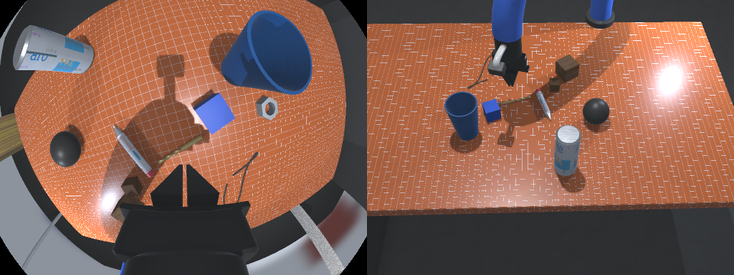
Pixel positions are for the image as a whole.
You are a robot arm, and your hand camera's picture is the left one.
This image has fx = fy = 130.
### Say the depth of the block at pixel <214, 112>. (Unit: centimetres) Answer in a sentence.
The block at pixel <214, 112> lies at roughly 14.8 centimetres from the camera.

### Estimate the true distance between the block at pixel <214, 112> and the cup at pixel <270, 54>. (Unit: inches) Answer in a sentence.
The Euclidean distance from the block at pixel <214, 112> to the cup at pixel <270, 54> measures 4.1 inches.

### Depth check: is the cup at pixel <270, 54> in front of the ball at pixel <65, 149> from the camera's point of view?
Yes.

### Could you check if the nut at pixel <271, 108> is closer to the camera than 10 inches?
Yes.

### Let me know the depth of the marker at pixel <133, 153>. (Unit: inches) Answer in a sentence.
The camera sees the marker at pixel <133, 153> at a depth of 7.5 inches.

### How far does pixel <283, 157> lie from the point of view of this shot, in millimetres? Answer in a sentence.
The z-distance from the camera to pixel <283, 157> is 208 millimetres.

